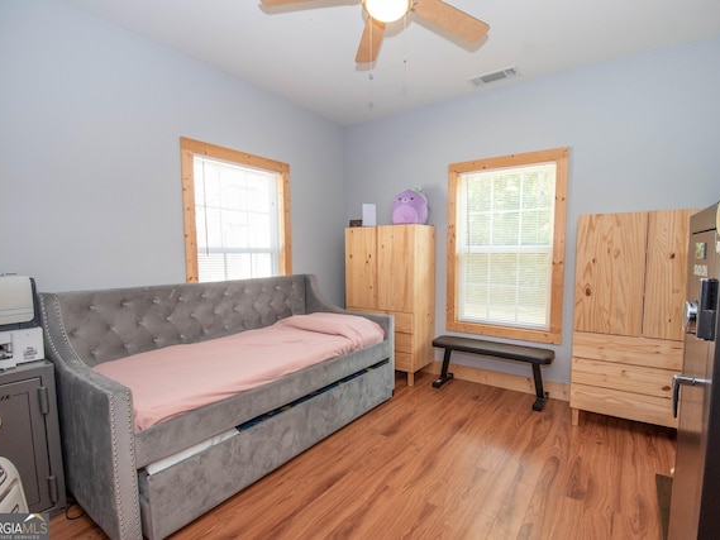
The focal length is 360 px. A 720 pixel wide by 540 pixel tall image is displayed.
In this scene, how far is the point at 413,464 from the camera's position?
2.16m

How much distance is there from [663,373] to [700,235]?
1.66 m

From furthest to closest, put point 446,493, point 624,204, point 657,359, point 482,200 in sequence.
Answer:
point 482,200, point 624,204, point 657,359, point 446,493

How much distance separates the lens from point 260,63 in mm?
2828

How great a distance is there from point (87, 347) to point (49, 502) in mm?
793

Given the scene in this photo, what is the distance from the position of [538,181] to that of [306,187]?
7.39 ft

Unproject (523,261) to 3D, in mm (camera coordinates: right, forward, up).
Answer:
(1507, 3213, 81)

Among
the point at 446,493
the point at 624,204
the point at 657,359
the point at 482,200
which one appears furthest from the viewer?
the point at 482,200

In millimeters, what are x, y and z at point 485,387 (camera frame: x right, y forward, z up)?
(1210, 3371, -1131)

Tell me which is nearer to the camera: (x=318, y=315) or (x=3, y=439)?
(x=3, y=439)

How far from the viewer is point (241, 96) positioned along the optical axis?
3.08 metres

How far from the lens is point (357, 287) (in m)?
3.74

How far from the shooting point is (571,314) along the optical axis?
9.81 feet

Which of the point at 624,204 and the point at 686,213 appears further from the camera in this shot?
the point at 624,204

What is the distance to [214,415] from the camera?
1.78m

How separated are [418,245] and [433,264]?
409 millimetres

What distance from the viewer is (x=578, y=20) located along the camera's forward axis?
2.23 metres

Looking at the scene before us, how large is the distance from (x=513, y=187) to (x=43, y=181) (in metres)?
3.42

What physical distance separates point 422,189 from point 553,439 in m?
2.50

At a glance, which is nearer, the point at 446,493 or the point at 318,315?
the point at 446,493

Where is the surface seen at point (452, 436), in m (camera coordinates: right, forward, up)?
(0.66, 2.48, -1.18)

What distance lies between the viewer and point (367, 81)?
122 inches

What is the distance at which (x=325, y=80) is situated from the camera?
10.1ft
